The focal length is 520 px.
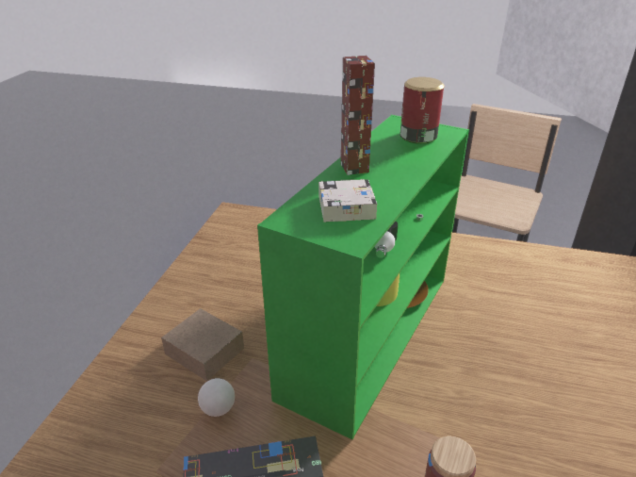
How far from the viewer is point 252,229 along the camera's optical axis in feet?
4.904

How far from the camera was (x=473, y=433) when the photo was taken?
940mm

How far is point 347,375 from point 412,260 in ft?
1.227

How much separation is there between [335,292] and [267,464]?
0.300m

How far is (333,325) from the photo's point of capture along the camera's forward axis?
801 millimetres

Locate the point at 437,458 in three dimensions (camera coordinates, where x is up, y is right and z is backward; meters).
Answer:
(-0.315, 0.171, -0.750)

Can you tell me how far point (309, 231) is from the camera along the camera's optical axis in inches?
29.92

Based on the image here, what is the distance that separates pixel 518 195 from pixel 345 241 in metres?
2.130

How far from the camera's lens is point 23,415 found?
2.106 metres

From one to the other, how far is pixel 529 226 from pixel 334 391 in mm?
1796

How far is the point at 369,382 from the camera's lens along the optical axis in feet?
3.371

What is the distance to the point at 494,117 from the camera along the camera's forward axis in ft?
8.428

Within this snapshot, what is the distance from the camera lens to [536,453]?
906 mm

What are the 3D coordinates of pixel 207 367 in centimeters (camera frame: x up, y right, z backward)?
(-25.2, -21.6, -102.7)

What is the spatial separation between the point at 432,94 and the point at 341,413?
59.1 centimetres

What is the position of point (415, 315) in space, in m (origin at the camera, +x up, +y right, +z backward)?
(-0.174, 0.220, -1.185)

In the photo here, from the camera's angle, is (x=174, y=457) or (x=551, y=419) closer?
(x=174, y=457)

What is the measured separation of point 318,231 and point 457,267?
2.265ft

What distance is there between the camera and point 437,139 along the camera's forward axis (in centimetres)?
103.1
